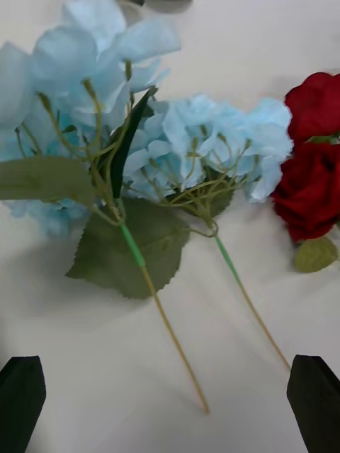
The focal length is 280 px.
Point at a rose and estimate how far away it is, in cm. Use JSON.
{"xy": [308, 194], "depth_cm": 25.0}
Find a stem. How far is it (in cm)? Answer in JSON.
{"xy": [224, 253], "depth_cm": 26.8}
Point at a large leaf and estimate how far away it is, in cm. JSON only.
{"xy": [102, 253], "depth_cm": 20.8}
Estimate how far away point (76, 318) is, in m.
0.219
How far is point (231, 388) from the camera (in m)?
0.241
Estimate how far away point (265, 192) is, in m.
0.252
